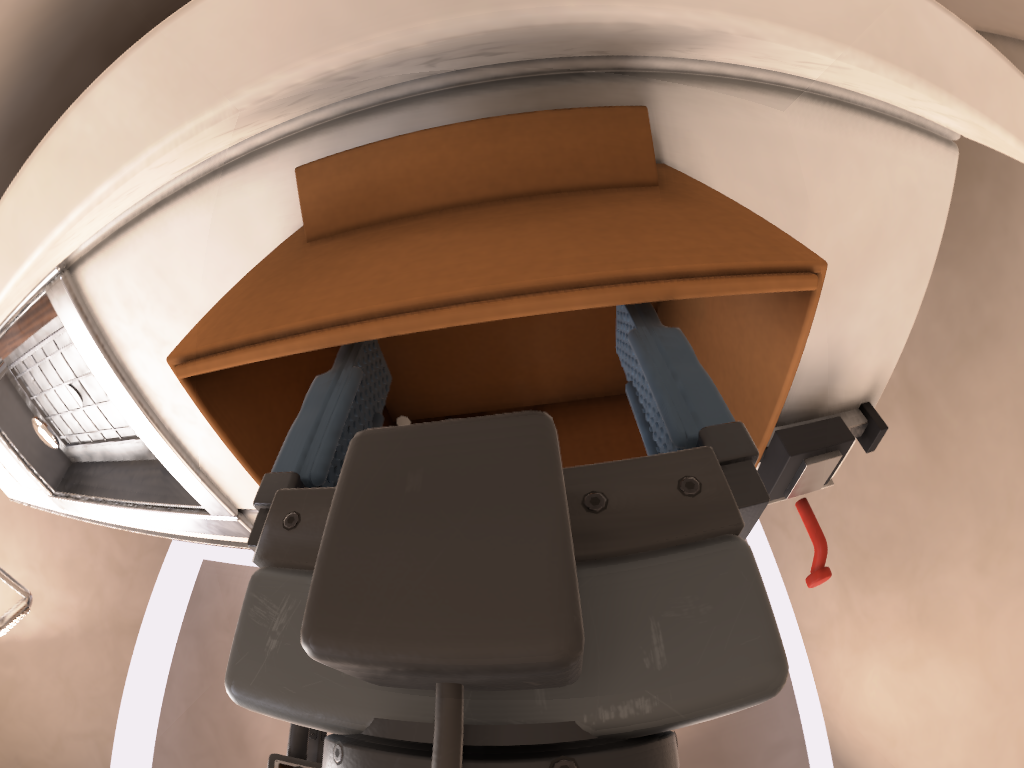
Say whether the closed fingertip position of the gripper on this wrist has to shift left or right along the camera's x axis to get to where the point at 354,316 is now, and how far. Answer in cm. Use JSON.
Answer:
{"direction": "left", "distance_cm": 4.5}

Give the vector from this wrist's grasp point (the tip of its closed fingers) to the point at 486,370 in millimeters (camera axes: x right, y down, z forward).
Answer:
(-17, 7, 203)

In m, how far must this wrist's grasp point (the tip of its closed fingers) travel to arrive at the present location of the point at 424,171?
0.110

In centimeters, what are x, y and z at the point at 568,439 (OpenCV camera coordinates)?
(5.0, 4.9, 35.0)

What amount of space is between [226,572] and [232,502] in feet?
11.648

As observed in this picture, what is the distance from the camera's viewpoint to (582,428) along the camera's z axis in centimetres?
35.7

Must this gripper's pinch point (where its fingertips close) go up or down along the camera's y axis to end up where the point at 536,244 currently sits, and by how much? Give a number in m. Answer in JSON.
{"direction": "up", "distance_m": 0.032}

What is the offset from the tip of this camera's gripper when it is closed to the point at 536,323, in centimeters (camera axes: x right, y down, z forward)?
(2.6, -3.1, 17.2)

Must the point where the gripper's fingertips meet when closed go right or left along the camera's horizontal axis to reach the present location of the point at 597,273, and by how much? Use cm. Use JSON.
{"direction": "right", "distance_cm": 3.2}

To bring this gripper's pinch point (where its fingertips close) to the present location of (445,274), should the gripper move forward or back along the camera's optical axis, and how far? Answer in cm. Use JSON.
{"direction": "back", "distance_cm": 2.6}

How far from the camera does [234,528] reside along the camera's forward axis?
0.551 metres

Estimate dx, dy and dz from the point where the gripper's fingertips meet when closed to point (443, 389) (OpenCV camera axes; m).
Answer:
(-0.058, 0.024, 0.216)

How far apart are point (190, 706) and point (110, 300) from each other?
12.495ft

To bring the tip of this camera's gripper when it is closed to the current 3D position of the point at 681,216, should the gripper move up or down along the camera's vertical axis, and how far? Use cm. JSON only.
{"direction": "up", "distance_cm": 5.3}

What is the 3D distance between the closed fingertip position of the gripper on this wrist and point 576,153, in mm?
116

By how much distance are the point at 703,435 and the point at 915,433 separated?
1568 mm

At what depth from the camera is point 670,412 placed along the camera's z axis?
0.313 feet

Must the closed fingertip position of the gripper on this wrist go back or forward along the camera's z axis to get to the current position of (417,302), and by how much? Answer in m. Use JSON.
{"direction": "back", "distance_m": 0.036}

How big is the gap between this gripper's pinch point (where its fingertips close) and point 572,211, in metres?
0.068

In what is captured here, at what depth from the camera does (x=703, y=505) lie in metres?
0.063
